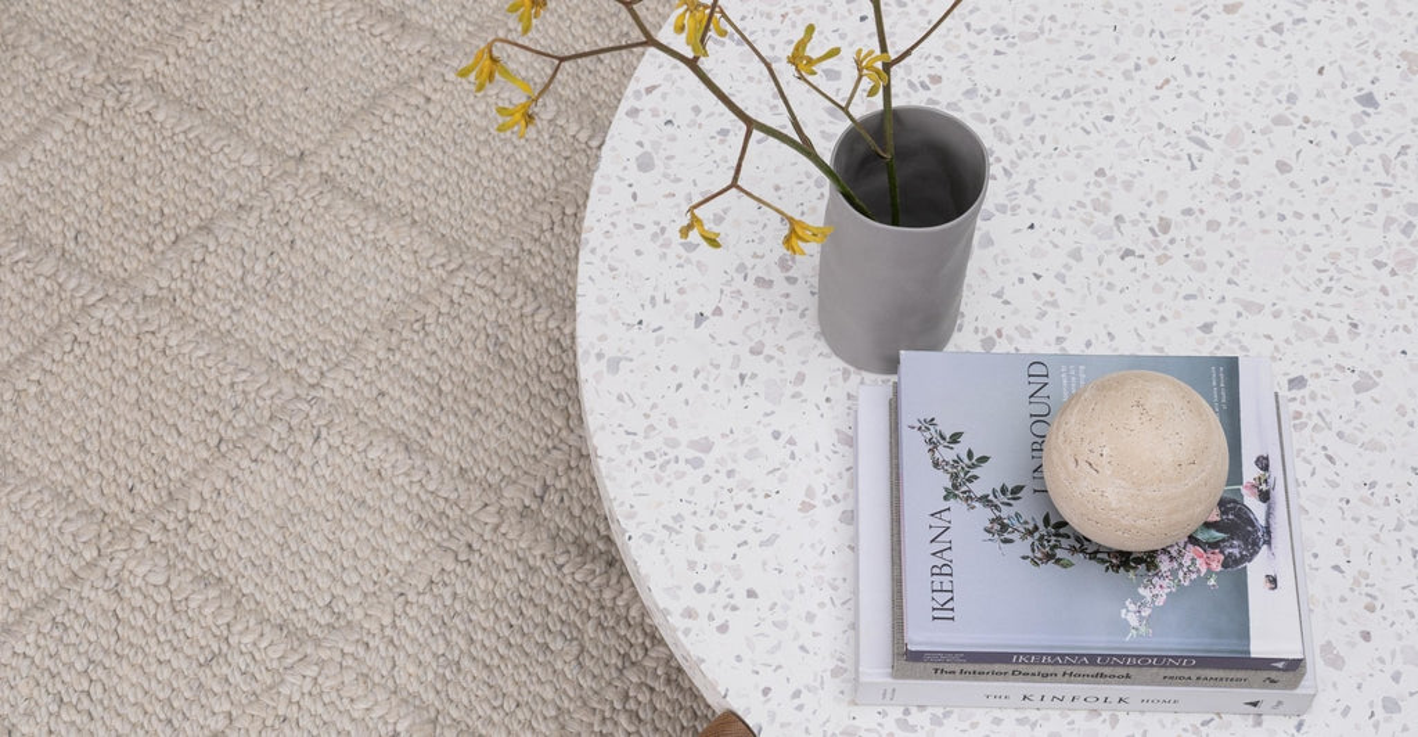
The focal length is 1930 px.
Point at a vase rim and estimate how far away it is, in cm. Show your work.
Pixel: (939, 115)
Endpoints: (830, 164), (992, 168)
Size in pixels = √((992 - 830)² + (168 - 164)²) = 162 px
Real size ≈ 10.3 cm
Depth = focal length × real size / size in pixels = 1930 × 10.3 / 162 = 122.7 cm
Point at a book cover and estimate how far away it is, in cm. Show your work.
Pixel: (1008, 690)
Endpoints: (860, 558), (1302, 712)
Size in pixels = √((1302 - 860)² + (712 - 558)²) = 468 px
Real size ≈ 30.3 cm
Depth = focal length × real size / size in pixels = 1930 × 30.3 / 468 = 125.0 cm
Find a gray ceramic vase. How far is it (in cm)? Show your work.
Pixel: (906, 256)
Endpoints: (867, 370), (935, 110)
Size in pixels = √((935 - 867)² + (370 - 110)²) = 269 px
Real size ≈ 17.9 cm
Depth = focal length × real size / size in pixels = 1930 × 17.9 / 269 = 128.4 cm
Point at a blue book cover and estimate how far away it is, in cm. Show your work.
Pixel: (1050, 567)
Endpoints: (899, 477), (1294, 588)
Size in pixels = √((1294 - 899)² + (588 - 477)²) = 410 px
Real size ≈ 26.1 cm
Depth = focal length × real size / size in pixels = 1930 × 26.1 / 410 = 122.9 cm
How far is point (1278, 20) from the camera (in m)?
1.483
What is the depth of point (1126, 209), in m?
1.420
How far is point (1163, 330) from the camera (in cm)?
137.5
